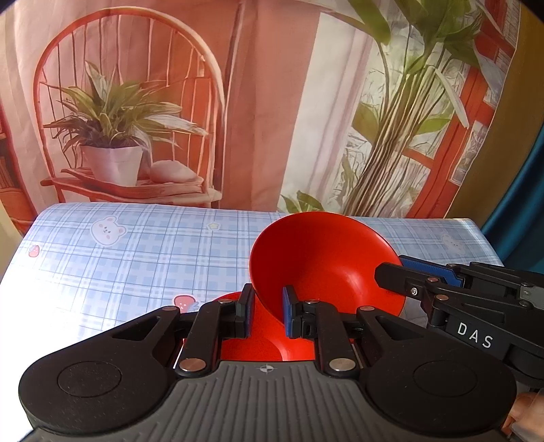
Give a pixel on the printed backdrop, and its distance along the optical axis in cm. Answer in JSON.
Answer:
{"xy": [265, 102], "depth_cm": 33.6}

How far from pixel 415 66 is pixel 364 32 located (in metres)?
0.095

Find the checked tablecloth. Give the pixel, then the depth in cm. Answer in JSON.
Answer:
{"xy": [136, 258], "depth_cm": 28.5}

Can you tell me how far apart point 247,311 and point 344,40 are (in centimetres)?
34.6

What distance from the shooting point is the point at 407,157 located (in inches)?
15.35

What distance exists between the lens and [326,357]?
0.061 meters

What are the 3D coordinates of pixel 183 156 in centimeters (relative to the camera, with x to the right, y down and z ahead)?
(-13.8, -11.7, 39.8)

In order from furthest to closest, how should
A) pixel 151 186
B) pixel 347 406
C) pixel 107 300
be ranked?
pixel 151 186, pixel 107 300, pixel 347 406

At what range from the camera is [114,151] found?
36.7cm

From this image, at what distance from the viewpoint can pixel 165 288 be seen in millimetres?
264

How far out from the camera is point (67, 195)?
0.448 m

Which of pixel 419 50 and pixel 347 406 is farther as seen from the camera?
pixel 419 50

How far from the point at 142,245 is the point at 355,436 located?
1.051 feet

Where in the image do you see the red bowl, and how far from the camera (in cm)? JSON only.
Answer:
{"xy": [323, 262], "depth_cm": 20.6}

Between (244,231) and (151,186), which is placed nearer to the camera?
(244,231)

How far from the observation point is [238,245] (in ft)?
1.068

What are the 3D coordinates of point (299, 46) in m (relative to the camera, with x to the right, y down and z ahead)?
(0.043, -0.239, 0.273)

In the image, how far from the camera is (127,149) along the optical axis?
14.56 inches

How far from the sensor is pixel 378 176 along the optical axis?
16.79 inches

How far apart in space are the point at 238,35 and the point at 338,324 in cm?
33.9
